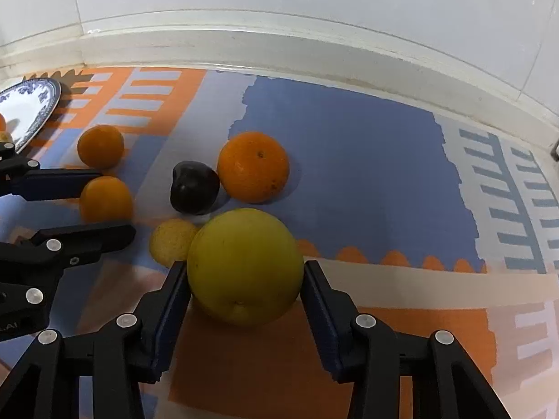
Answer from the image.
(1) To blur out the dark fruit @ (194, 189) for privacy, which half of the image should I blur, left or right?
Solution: left
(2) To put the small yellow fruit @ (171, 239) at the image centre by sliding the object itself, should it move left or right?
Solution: right
